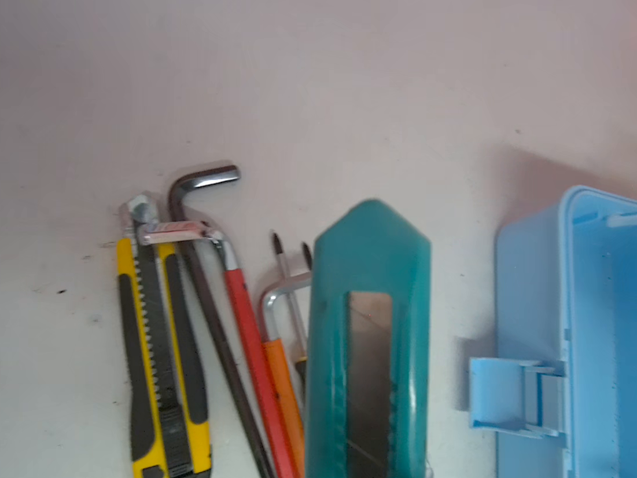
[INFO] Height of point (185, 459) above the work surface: 1.9 cm
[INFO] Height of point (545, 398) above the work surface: 5.8 cm
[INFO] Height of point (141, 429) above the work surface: 1.6 cm
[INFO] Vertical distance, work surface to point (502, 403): 2.0 cm
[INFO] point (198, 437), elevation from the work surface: 1.7 cm
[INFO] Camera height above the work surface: 24.8 cm
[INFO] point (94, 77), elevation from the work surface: 0.0 cm
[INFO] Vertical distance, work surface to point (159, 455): 1.7 cm
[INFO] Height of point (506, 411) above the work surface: 2.4 cm
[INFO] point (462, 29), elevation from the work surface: 0.0 cm
